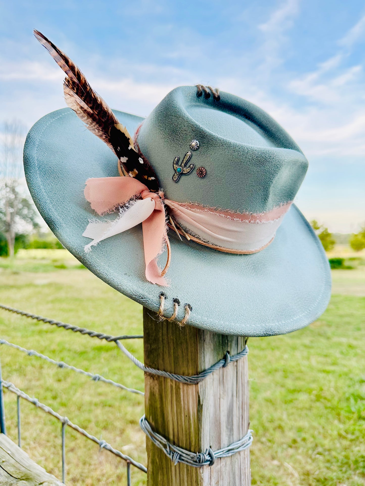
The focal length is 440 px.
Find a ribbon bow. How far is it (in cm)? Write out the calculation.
Location: (130, 218)
Endpoints: (97, 178), (167, 284)
Apparent span = sqrt((167 - 97)**2 + (284 - 178)**2) = 127 px
Real span ~ 13.7 cm
Distance = focal length * real span / apparent span = 440 * 13.7 / 127 = 47.5 cm
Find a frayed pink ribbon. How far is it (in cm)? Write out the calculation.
Location: (183, 215)
Endpoints: (91, 207), (274, 235)
Apparent span = sqrt((274 - 91)**2 + (235 - 207)**2) = 185 px
Real span ~ 20.6 cm
Distance = focal length * real span / apparent span = 440 * 20.6 / 185 = 49.0 cm
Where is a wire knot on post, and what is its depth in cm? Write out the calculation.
Location: (191, 456)
Endpoints: (145, 433), (249, 446)
Apparent span = sqrt((249 - 145)**2 + (446 - 433)**2) = 105 px
Real span ~ 12.0 cm
Distance = focal length * real span / apparent span = 440 * 12.0 / 105 = 50.3 cm
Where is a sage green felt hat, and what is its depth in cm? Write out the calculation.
Location: (209, 188)
Endpoints: (33, 127), (330, 285)
Apparent span = sqrt((330 - 33)**2 + (285 - 127)**2) = 336 px
Real span ~ 38.2 cm
Distance = focal length * real span / apparent span = 440 * 38.2 / 336 = 50.0 cm
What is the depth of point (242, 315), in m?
0.466
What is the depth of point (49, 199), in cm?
47.9
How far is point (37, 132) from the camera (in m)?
0.537
